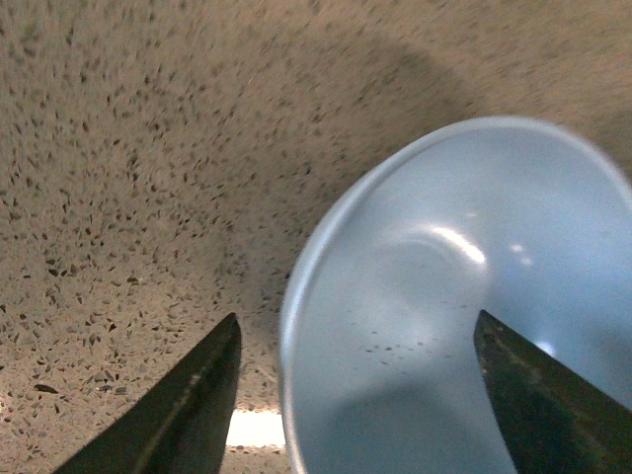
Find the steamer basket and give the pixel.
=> not visible
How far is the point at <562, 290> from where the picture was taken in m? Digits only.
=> 0.148
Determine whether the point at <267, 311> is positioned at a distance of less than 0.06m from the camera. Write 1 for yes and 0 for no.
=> 0
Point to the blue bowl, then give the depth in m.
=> <444, 316>, 0.165m
